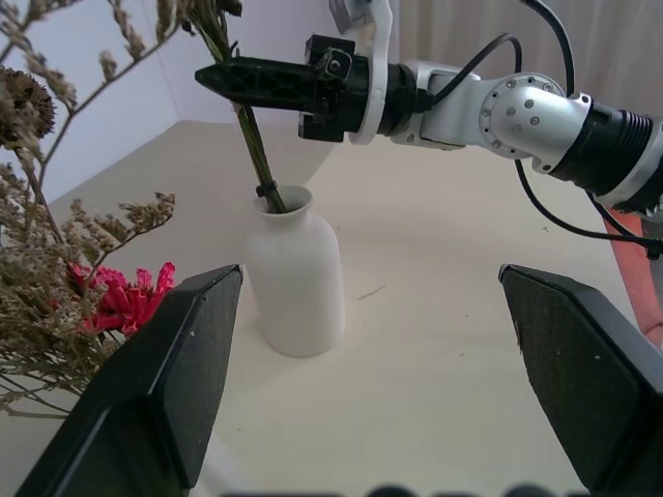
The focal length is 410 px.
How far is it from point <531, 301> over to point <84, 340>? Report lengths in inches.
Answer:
It comes to 5.2 inches.
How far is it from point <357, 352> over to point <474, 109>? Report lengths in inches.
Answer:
It comes to 8.6 inches.
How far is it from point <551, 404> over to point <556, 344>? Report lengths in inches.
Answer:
It comes to 0.6 inches.
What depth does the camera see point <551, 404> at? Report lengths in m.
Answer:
0.083 metres, roughly.
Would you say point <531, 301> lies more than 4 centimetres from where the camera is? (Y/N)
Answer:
Y.
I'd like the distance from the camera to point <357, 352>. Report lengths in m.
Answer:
It's about 0.361 metres away.
